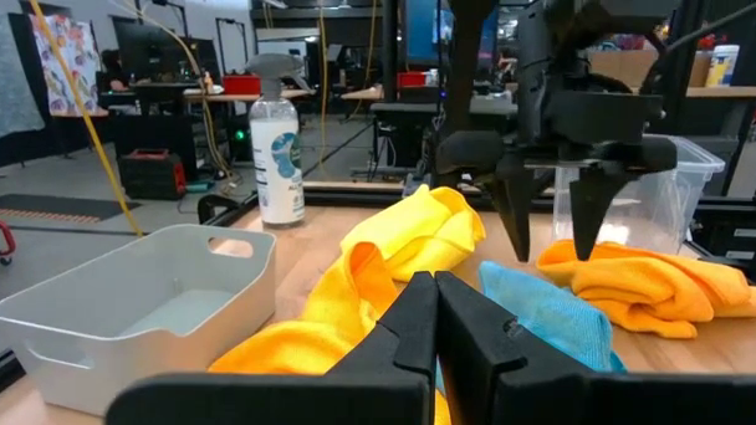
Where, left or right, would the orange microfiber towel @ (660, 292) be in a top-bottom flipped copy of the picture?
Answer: Right
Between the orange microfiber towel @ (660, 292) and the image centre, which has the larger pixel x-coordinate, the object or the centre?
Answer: The object
